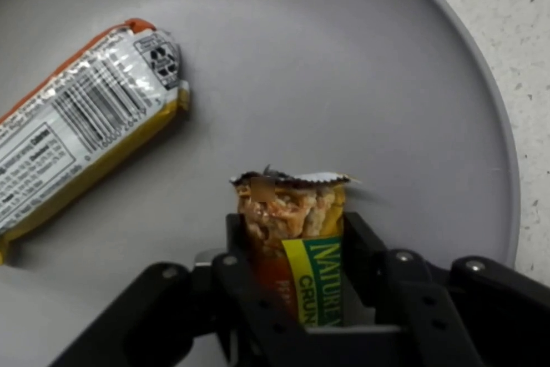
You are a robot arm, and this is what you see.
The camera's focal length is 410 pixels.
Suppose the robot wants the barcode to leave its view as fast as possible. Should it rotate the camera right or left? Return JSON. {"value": "right"}
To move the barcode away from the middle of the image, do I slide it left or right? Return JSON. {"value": "left"}
